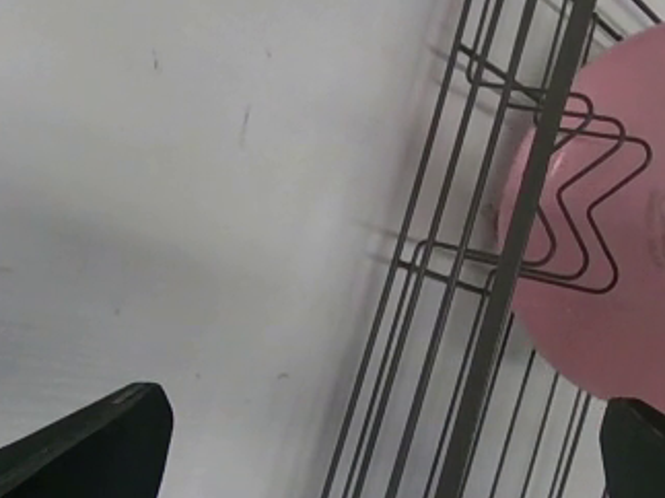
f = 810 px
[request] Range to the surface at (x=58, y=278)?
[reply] ~31.2 centimeters
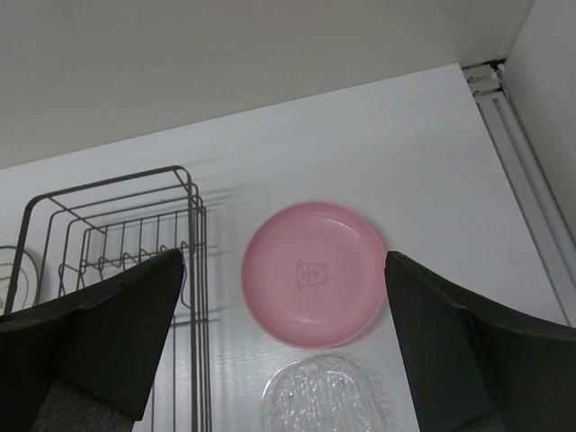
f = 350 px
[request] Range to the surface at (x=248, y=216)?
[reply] ~54.6 centimeters
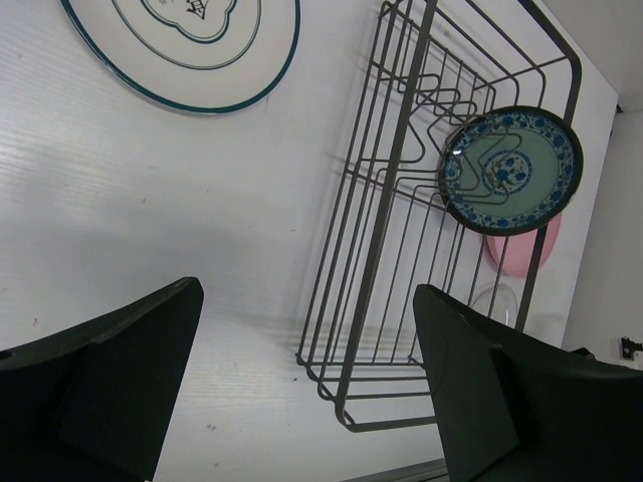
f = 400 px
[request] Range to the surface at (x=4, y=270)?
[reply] ~25.5 centimeters
